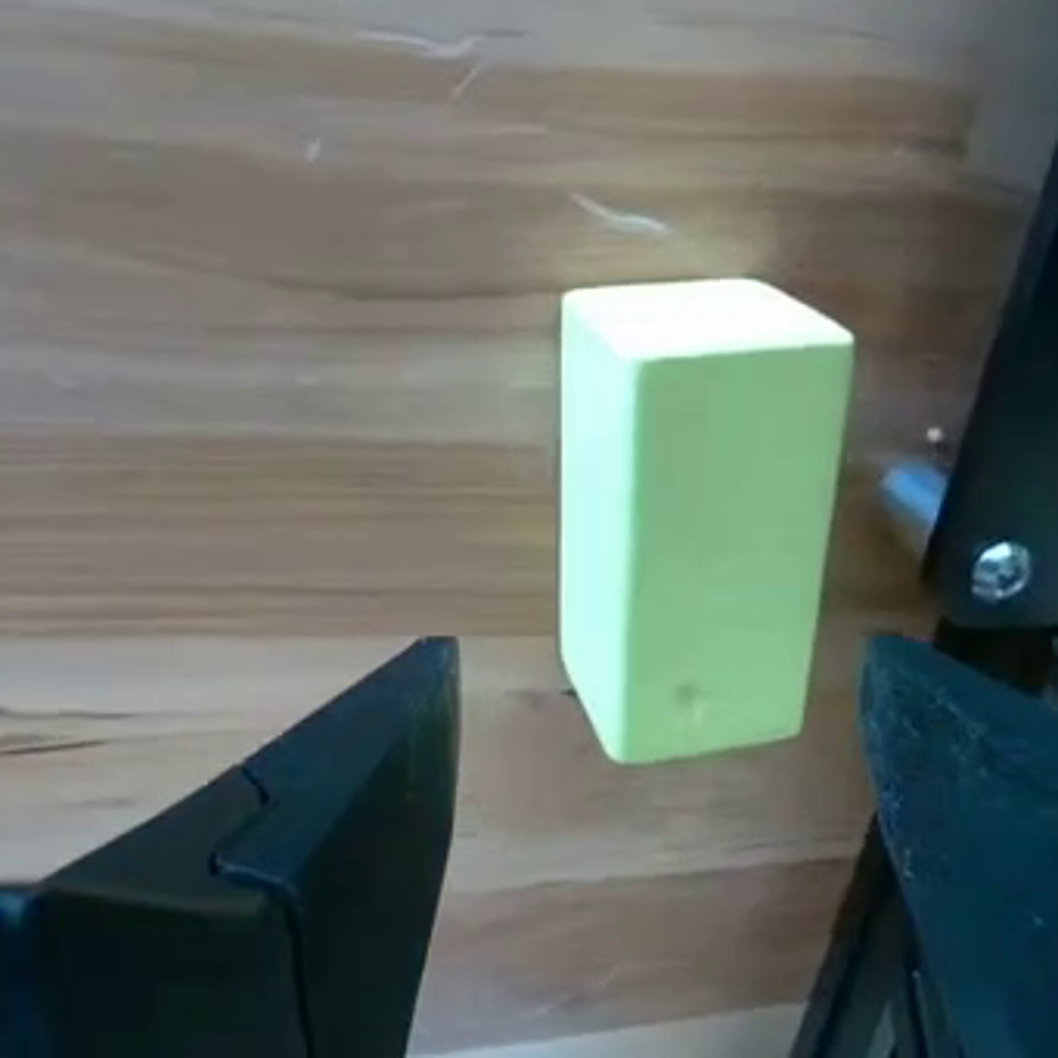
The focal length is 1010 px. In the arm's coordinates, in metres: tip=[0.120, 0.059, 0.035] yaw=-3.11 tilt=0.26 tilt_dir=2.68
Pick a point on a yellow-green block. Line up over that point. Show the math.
Yellow-green block: at (702, 361)
Spot straight below the gripper: (609, 558)
Offset right in the image ≈ 0.011 m
Offset up in the image ≈ 0.027 m
Image right, in the arm's axes = (cos(yaw), sin(yaw)) = (cos(-3.11), sin(-3.11)) = (-1.000, -0.032)
Image up, in the arm's axes = (-sin(yaw), cos(yaw)) = (0.032, -1.000)
Move = offset right * image right + offset up * image up = 0.011 * (-1.000, -0.032) + 0.027 * (0.032, -1.000) = (-0.010, -0.027) m
Goal = tip + move = (0.120, 0.059) + (-0.010, -0.027) = (0.110, 0.032) m
Length of the move = sqrt((-0.010)^2 + (-0.027)^2) = 0.029 m
Lined up before moving (within 0.02 m)? 0.029 >= 0.02, so no
